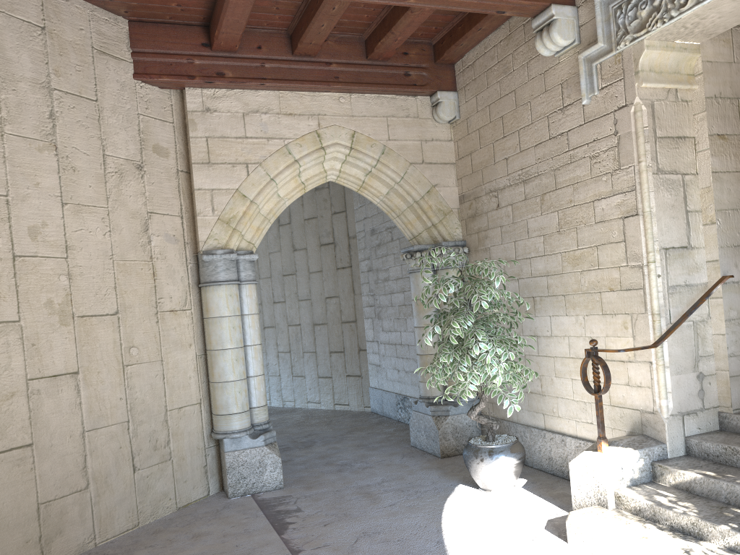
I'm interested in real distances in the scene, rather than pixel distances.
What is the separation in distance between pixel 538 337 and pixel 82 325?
2950 mm

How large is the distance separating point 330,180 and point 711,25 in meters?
2.84

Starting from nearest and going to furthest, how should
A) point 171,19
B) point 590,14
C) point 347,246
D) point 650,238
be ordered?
point 650,238 → point 590,14 → point 171,19 → point 347,246

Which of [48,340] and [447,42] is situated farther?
[447,42]

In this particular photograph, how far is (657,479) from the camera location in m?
3.37

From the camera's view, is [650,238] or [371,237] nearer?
[650,238]

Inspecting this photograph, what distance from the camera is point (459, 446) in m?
5.18

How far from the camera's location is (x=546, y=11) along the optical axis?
12.4 feet

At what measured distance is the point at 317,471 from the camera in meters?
5.07

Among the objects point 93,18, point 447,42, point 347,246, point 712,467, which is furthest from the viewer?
point 347,246

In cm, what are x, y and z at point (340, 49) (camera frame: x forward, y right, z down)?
(484, -22, -195)

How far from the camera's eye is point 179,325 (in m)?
4.51

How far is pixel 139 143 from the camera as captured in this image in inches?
170

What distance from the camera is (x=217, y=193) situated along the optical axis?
15.1 feet

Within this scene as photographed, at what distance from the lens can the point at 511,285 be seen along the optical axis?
4700 mm

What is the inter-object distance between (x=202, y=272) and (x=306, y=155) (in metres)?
1.19

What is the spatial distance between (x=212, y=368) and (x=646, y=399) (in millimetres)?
2846

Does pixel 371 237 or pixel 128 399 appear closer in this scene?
pixel 128 399

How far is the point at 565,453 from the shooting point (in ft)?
13.9

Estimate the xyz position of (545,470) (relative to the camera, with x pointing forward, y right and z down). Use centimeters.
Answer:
(447, 123, 114)

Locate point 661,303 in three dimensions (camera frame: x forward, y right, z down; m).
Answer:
(3.46, 1.58, -0.02)

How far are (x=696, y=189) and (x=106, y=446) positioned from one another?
375 centimetres

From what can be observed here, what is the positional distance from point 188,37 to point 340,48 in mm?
1112
